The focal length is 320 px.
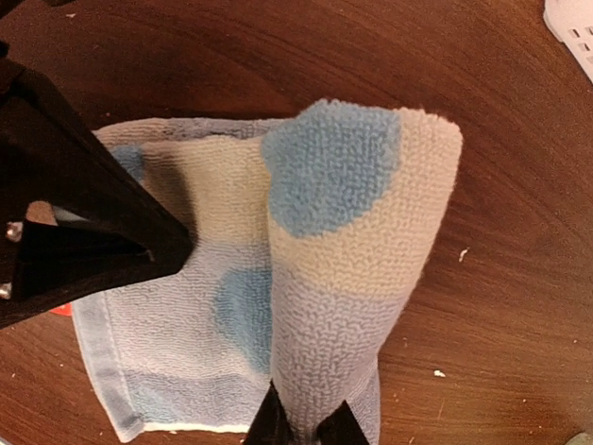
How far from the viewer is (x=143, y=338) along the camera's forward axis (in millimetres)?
122

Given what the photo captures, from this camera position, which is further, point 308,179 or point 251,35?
point 251,35

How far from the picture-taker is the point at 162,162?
111 mm

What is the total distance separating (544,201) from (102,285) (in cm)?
21.5

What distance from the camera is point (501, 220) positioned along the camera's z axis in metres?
0.143

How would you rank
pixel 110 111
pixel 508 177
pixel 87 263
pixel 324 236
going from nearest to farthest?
pixel 324 236 < pixel 87 263 < pixel 110 111 < pixel 508 177

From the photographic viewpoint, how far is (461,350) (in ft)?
0.497

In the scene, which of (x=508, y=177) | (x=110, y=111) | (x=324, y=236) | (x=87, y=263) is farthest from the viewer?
(x=508, y=177)

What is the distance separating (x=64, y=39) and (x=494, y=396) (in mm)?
319

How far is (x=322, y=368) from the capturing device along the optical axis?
0.065 meters

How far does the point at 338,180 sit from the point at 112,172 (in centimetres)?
6.4

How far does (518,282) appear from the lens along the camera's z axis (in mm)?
150

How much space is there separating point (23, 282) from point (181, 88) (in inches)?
3.67

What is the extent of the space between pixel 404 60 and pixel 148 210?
121mm

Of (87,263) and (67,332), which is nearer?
(87,263)

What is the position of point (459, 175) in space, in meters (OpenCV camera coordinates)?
(0.077, -0.022, 0.137)

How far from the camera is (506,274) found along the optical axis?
0.486 feet

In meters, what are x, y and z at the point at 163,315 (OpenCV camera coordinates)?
(-0.055, 0.038, 0.121)

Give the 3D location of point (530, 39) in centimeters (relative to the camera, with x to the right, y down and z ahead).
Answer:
(13.7, -10.8, 13.1)

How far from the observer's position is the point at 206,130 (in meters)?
0.114

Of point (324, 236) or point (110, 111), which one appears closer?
point (324, 236)

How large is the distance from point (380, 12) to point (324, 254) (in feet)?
0.400

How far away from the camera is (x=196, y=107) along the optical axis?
12.0 centimetres
